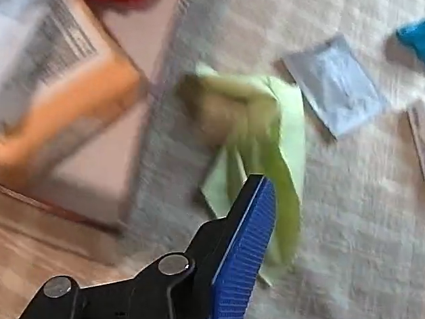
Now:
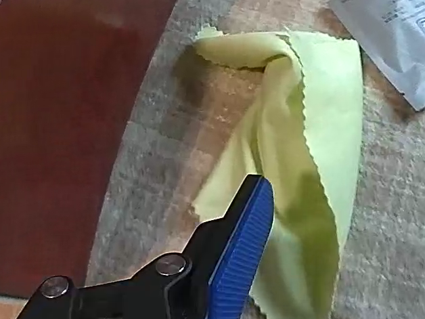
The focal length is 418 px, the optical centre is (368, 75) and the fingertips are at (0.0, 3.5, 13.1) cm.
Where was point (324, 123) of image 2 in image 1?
[290, 143]
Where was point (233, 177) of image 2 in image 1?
[228, 173]
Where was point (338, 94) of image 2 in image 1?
[295, 124]
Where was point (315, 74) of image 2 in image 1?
[285, 110]
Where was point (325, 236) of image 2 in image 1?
[291, 212]
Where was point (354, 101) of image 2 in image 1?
[301, 129]
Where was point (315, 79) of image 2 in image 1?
[286, 114]
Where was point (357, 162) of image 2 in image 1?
[303, 169]
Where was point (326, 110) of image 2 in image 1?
[291, 134]
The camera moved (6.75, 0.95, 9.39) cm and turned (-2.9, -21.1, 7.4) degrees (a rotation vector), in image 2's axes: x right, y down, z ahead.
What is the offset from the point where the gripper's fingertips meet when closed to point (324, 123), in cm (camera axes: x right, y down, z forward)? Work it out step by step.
Match in image 1: (290, 143)
Lens distortion: small
With the camera's turn undone = (290, 143) rotated by (2.9, 21.1, -7.4) degrees = (453, 121)
Parallax in x = 453 - 324 = 129 px
Pixels from centre = 453 - 368 = 85 px
Depth = (focal length * move right - pixels from centre * move ahead) / parallax = (418 * 6.75 - 85 * 9.39) / 129 = (2821.5 - 798.15) / 129 = 2023.35 / 129 = 15.7 cm
Right of the camera = (x - centre x) * depth / focal length = (324 - 368) * 15.7 / 418 = -1.7 cm
Down from the camera = (y - centre y) * depth / focal length = (123 - 75) * 15.7 / 418 = 1.8 cm
Offset = (right, down, depth) - fingertips = (-1.7, 1.8, 15.7) - (0.0, 3.5, 13.1) = (-1.7, -1.7, 2.6) cm
Would closing now pinch that exact spot? no
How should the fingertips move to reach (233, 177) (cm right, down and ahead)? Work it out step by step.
Match in image 1: (228, 173)
Lens distortion: significant, but it mostly cancels in the depth
With the camera's turn undone = (228, 173) rotated by (2.9, 21.1, -7.4) degrees = (399, 153)
Parallax in x = 399 - 233 = 166 px
Pixels from centre = 399 - 368 = 31 px
Depth = (focal length * move right - pixels from centre * move ahead) / parallax = (418 * 6.75 - 31 * 9.39) / 166 = (2821.5 - 291.09) / 166 = 2530.41 / 166 = 15.2 cm
Right of the camera: about -5.2 cm
Down from the camera: about 4.0 cm
Offset = (right, down, depth) - fingertips = (-5.2, 4.0, 15.2) - (0.0, 3.5, 13.1) = (-5.2, 0.5, 2.1) cm
Would closing now pinch that exact spot? no
